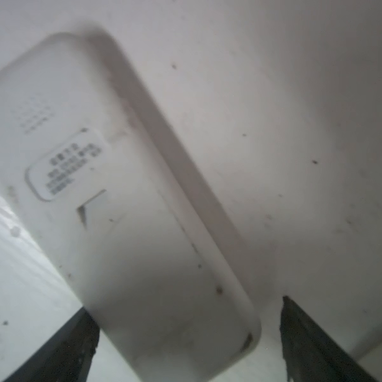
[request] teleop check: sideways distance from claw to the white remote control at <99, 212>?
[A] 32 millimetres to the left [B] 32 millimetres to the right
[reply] A
